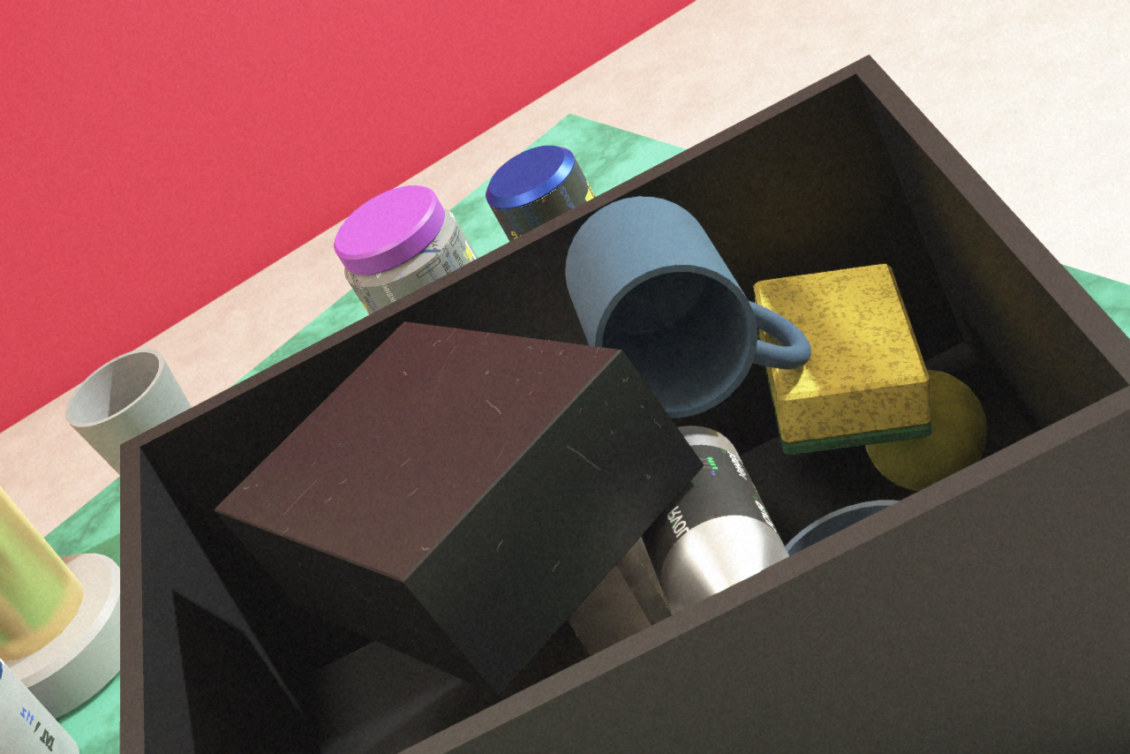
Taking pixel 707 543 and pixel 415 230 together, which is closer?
pixel 707 543

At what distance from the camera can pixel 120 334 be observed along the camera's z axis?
11.114 feet

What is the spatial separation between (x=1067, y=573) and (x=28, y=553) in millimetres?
606

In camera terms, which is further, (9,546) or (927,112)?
(927,112)

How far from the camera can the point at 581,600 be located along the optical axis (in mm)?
717

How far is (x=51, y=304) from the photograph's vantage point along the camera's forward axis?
3318 mm

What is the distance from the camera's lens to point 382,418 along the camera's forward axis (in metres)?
0.794

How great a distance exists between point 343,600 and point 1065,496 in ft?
0.983

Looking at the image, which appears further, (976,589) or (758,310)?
(758,310)

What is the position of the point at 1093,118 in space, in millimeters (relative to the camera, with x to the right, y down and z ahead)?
(754, -368, 2658)

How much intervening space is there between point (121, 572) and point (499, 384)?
192mm

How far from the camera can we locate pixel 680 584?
71.9 cm

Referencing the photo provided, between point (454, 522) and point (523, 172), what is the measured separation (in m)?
0.359

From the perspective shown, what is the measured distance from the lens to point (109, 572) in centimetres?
107.1

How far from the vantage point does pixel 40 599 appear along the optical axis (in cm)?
103.4

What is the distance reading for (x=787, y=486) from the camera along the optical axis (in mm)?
923

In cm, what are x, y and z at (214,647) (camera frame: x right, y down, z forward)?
(-15.9, 12.2, 84.3)
